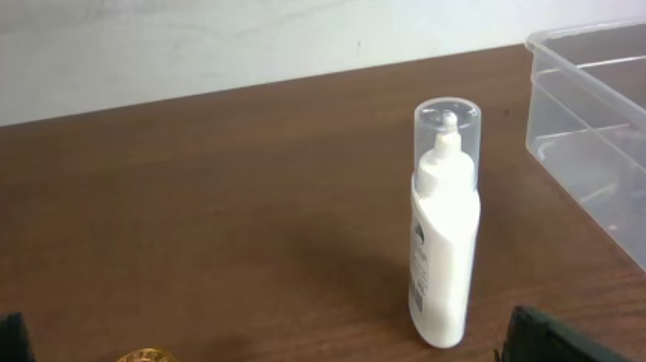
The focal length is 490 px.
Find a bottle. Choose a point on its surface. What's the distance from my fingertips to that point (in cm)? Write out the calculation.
Where the fingertips would meet: pixel (266, 336), depth ≈ 9.5 cm
Bottle: pixel (445, 202), depth ≈ 22.6 cm
Ahead = object depth − fingertip depth = 22.6 − 9.5 = 13.1 cm
Right of the fingertips ≈ 8.1 cm
Down from the fingertips ≈ -1.6 cm
Straight-line distance = √(ahead² + right² + down²) = √(13.1² + 8.1² + (-1.6)²) = 15.5 cm
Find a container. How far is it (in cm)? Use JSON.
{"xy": [639, 117], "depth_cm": 27.3}
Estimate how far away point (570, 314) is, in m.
0.284
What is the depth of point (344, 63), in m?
0.626
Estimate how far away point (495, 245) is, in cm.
33.8
